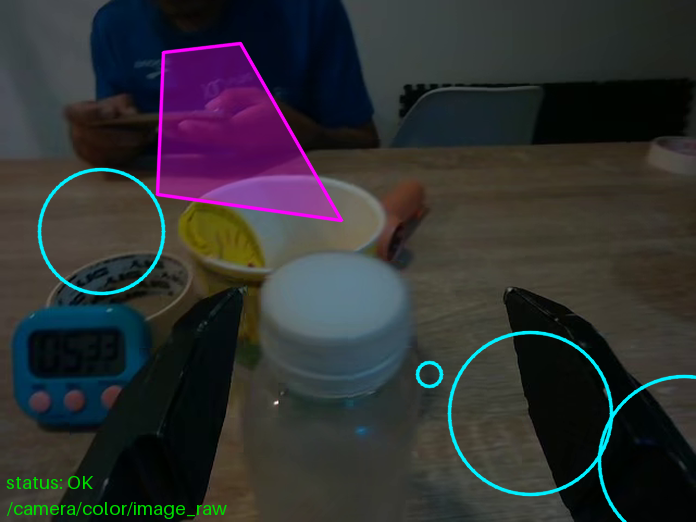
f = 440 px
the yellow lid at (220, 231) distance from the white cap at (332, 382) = 13.0 cm
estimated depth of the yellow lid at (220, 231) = 20.6 cm
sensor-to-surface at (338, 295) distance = 10.0 cm
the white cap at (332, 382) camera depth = 9.6 cm
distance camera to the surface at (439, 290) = 30.5 cm
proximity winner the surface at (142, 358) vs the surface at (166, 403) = The surface at (166, 403)
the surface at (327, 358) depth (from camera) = 9.2 cm
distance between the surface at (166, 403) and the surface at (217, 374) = 2.0 cm
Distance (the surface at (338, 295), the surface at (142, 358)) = 15.1 cm
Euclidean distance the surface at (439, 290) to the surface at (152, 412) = 25.6 cm
